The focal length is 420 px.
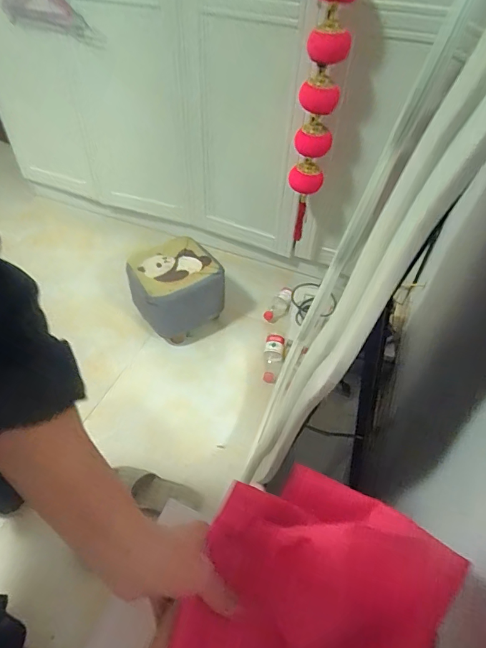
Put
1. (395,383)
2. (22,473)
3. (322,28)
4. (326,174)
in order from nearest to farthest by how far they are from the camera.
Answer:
(22,473) < (322,28) < (395,383) < (326,174)

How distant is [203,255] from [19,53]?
918mm

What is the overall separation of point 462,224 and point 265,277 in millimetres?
780

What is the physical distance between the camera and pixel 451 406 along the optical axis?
113.3cm

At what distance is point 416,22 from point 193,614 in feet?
3.842

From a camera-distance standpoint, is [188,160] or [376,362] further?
[188,160]

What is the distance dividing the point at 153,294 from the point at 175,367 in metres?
0.250

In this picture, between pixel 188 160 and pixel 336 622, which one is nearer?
pixel 336 622

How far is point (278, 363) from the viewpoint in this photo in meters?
1.355

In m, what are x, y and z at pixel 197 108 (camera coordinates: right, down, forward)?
(-0.153, -0.721, 1.376)

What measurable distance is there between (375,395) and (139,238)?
3.859 feet

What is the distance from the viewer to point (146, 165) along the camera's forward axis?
5.144ft

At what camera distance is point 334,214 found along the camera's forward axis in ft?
4.952

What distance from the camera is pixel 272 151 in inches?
50.26

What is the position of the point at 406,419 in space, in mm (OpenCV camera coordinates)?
(457, 266, 1186)

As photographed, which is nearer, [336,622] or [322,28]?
[336,622]

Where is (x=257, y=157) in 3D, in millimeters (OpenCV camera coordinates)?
(48, -539, 1339)

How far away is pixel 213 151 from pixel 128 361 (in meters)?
0.785

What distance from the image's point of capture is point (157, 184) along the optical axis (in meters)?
1.597

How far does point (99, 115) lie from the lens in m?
1.424

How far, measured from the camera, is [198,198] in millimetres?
1594

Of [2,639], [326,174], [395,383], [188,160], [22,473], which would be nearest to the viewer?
[22,473]

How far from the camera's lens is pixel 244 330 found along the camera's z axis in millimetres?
1359
